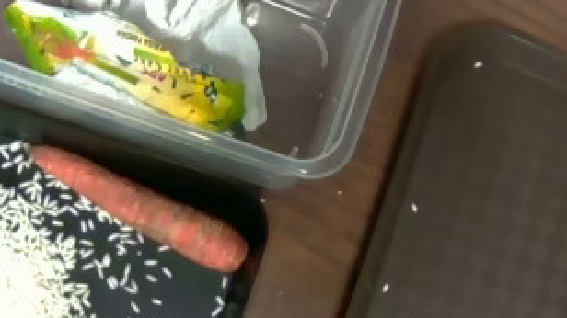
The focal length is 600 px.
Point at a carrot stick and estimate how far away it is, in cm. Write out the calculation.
Position in the image: (168, 219)
Endpoints: (31, 153), (243, 259)
Span in pixels = √((243 - 31)² + (259 - 153)²) = 237 px
True span ≈ 13.0 cm
Distance = focal length × true span / span in pixels = 600 × 13.0 / 237 = 32.9 cm
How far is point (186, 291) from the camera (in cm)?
33.2
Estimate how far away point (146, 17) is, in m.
0.327
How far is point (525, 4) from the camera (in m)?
0.408
